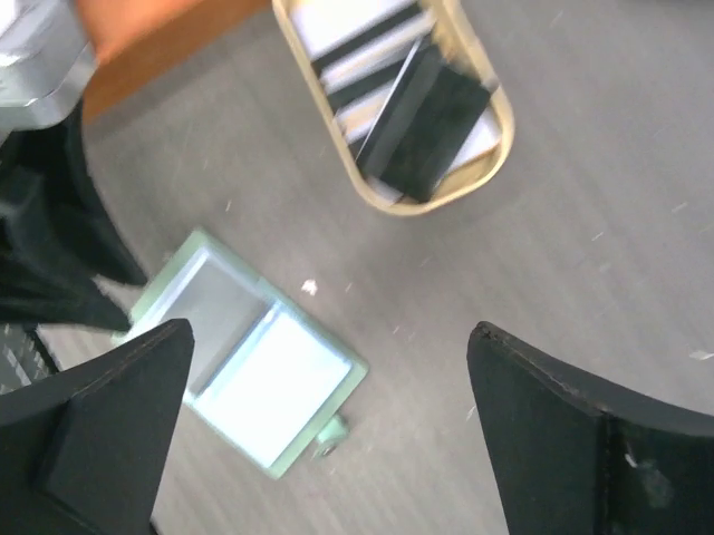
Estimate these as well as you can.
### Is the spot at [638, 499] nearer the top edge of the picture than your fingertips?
no

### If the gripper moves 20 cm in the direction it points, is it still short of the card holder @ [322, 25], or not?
yes

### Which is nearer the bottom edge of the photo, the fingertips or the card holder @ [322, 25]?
the fingertips

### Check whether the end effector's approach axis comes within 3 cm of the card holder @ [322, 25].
yes

